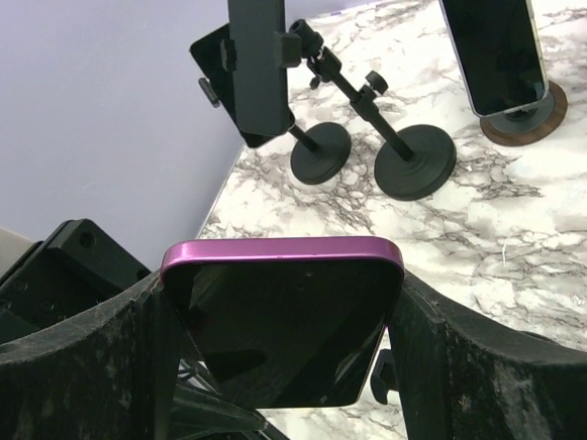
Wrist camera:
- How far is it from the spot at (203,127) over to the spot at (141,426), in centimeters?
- Around 75.5cm, point to point.
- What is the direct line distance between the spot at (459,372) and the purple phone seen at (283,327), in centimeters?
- About 6.7cm.
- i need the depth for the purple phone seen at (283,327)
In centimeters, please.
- The depth is 13.2cm.
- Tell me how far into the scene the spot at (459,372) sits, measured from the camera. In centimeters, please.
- Estimated at 7.6cm.
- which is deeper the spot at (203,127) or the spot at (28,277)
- I think the spot at (203,127).
